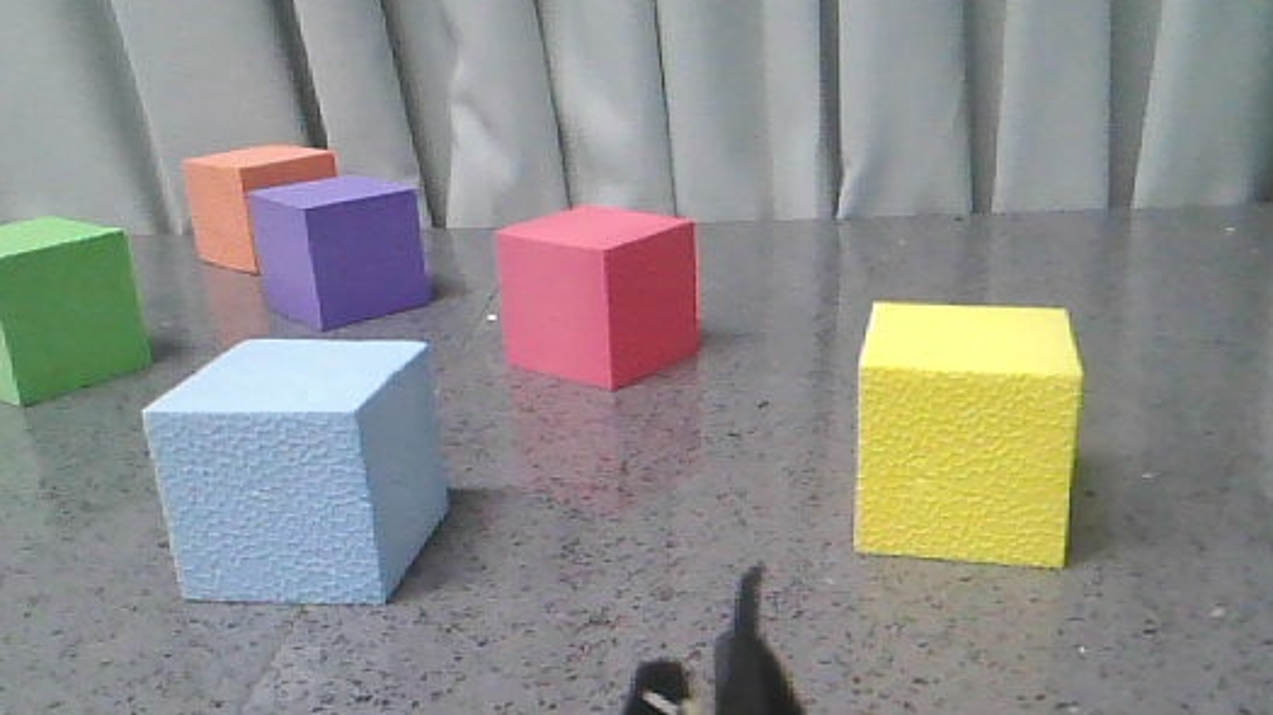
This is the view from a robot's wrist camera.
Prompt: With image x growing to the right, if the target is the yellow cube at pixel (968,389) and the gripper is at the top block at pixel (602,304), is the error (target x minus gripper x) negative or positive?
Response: positive

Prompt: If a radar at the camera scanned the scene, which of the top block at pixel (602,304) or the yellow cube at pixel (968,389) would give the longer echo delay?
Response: the top block

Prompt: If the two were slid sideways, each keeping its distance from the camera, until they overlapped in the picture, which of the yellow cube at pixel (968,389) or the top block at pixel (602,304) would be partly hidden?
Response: the top block

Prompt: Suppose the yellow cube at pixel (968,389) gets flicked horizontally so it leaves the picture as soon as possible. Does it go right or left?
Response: right

